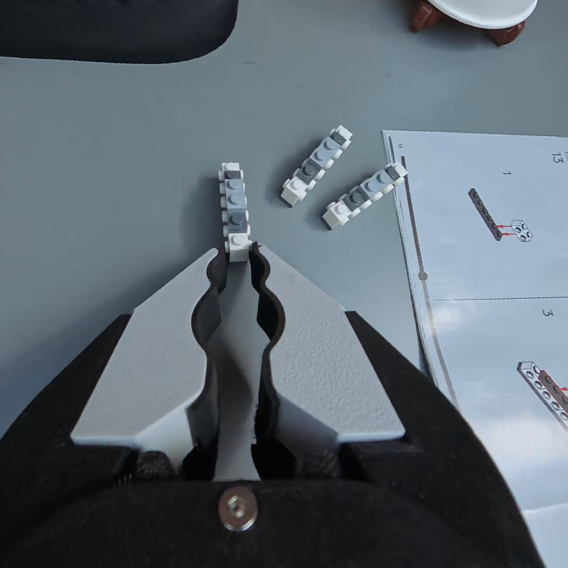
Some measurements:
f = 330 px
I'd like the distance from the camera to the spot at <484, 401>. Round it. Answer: about 17 centimeters
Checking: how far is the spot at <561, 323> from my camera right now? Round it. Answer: about 19 centimeters
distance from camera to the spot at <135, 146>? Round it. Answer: about 16 centimeters
